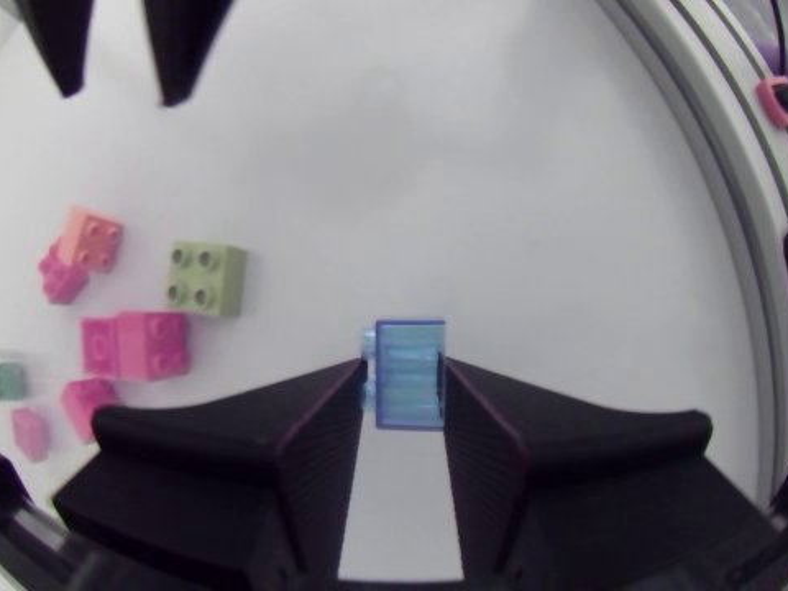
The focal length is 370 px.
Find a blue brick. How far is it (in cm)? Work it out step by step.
Pixel: (409, 365)
Endpoints: (403, 320), (403, 429)
Span in the image = 429 - 320 = 109 px
Real span ≈ 3.3 cm
Distance from the camera = focal length * real span / span in the image = 370 * 3.3 / 109 = 11.2 cm
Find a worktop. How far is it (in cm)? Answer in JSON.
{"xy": [581, 230], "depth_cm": 15.1}
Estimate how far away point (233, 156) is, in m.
0.17
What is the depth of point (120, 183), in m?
0.18
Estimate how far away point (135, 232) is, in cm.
17.1
